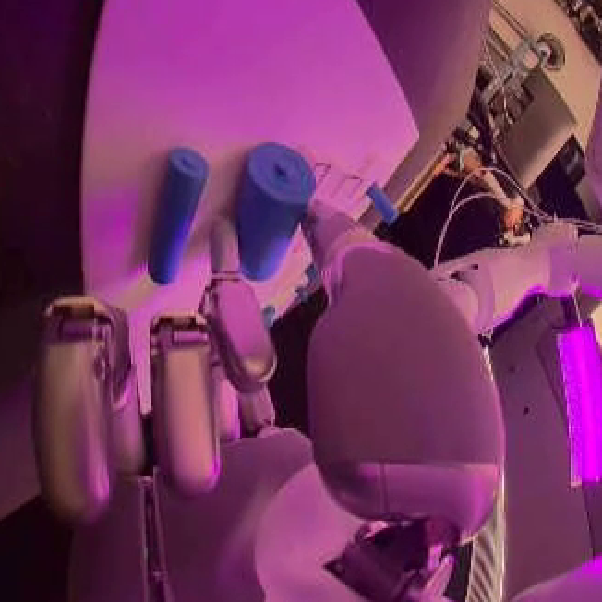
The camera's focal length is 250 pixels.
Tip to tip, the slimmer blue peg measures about 0.049 metres.
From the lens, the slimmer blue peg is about 0.082 metres away.
